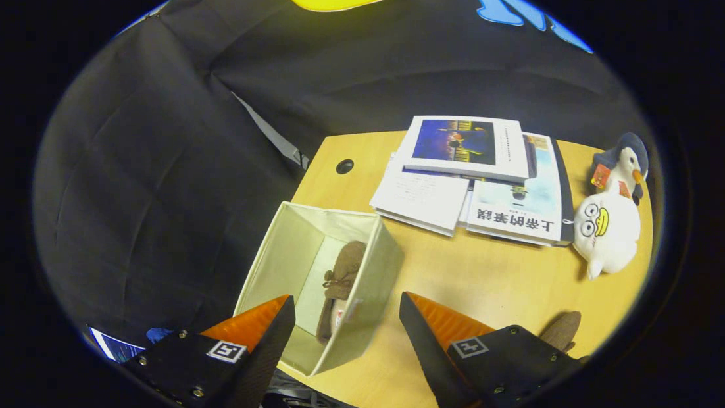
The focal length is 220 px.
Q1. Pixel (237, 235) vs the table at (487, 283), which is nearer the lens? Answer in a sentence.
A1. Between pixel (237, 235) and the table at (487, 283), the one more in the foreground is the table at (487, 283).

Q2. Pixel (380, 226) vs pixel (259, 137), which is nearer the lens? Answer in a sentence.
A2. Between pixel (380, 226) and pixel (259, 137), the one more in the foreground is pixel (380, 226).

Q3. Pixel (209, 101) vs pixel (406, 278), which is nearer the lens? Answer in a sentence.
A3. Between pixel (209, 101) and pixel (406, 278), the one more in the foreground is pixel (406, 278).

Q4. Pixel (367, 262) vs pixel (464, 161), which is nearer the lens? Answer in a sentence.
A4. Between pixel (367, 262) and pixel (464, 161), the one more in the foreground is pixel (367, 262).

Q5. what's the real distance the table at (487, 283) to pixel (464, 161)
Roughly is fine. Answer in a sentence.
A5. The distance of the table at (487, 283) from pixel (464, 161) is about 25 cm.

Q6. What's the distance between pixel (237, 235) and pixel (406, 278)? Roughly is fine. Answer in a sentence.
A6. The estimated distance from pixel (406, 278) to pixel (237, 235) is 74 cm.

